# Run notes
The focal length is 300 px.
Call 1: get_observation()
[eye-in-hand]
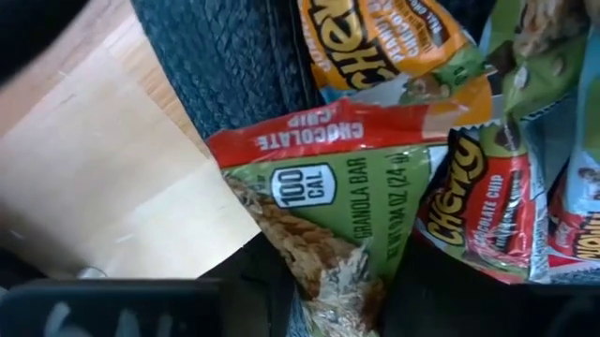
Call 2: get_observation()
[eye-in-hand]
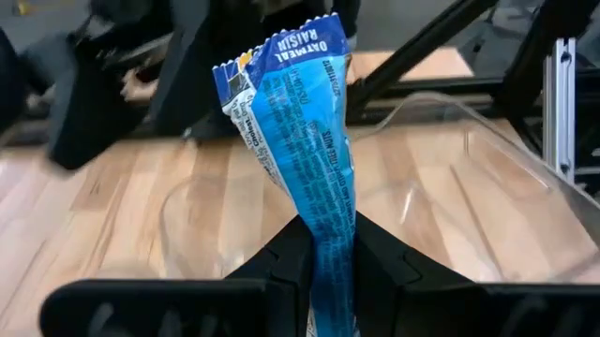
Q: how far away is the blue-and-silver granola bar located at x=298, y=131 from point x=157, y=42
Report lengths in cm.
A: The distance is about 13.2 cm.
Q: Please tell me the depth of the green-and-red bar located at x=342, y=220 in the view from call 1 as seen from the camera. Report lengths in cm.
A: It's roughly 6.7 cm from the lens.
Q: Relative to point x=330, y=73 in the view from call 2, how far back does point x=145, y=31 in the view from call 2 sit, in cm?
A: Point x=145, y=31 in the view from call 2 sits 8.6 cm further back.
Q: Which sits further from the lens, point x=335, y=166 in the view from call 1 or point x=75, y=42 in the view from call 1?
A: Point x=75, y=42 in the view from call 1 is the more distant one.
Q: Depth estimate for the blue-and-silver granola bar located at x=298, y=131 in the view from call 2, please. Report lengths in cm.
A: The depth is 7.9 cm.
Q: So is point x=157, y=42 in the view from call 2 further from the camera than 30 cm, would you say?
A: No
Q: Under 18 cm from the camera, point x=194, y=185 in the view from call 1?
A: Yes
